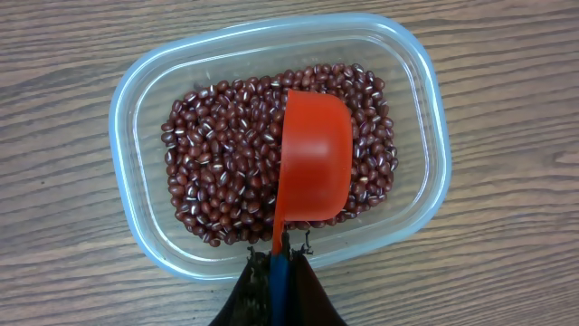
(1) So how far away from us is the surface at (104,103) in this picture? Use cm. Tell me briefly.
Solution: It's roughly 20.0 centimetres from the lens.
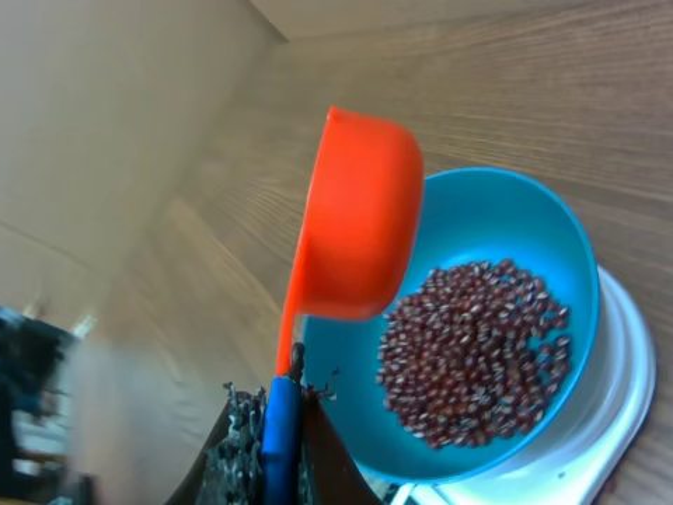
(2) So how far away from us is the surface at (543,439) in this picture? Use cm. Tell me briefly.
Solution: It's roughly 22.4 centimetres from the lens.
